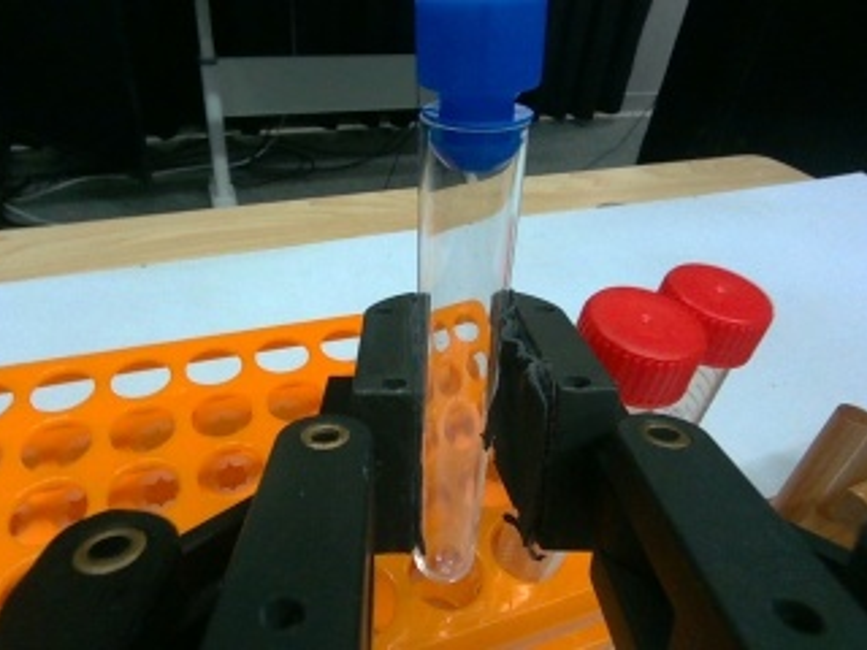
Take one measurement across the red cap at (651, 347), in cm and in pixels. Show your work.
Real size ~ 2.1 cm
Opposite edges: (615, 288), (681, 394)
Apparent size = sqrt((681 - 615)**2 + (394 - 288)**2) = 125 px
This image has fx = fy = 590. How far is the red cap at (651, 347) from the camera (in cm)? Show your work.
Depth = focal length * real size / apparent size = 590 * 2.1 / 125 = 9.9 cm
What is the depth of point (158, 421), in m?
0.17
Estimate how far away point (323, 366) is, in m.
0.20
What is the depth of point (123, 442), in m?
0.17
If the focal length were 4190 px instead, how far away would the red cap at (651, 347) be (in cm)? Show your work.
Depth = focal length * real size / apparent size = 4190 * 2.1 / 125 = 70.4 cm
